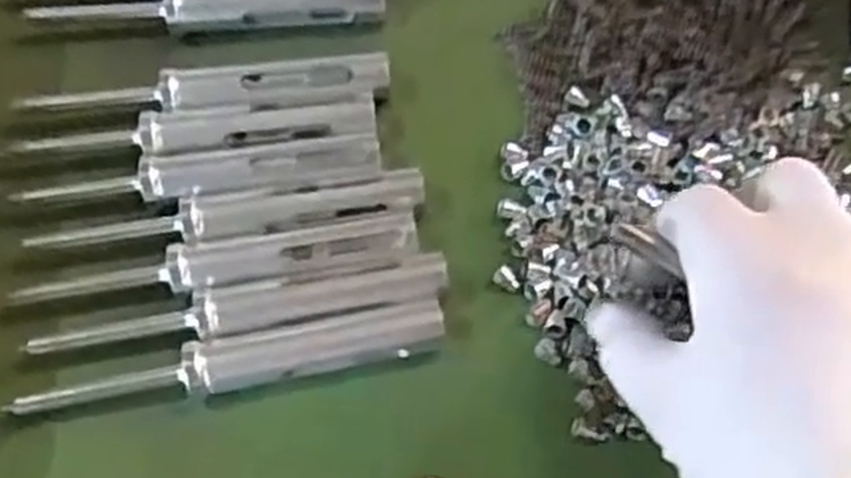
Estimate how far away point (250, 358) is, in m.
0.314
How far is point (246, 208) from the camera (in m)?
0.340
